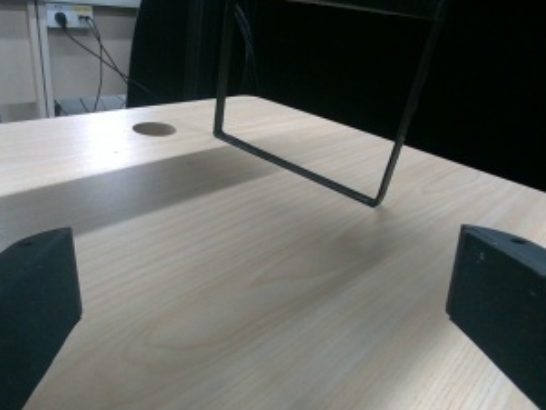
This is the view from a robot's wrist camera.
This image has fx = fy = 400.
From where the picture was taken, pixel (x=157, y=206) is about 31 centimeters away.
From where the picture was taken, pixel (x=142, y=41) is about 145 centimeters away.
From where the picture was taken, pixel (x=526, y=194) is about 44 centimeters away.
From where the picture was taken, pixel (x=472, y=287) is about 9 centimeters away.
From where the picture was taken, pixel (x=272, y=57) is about 132 centimeters away.
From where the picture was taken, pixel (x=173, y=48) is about 142 centimeters away.
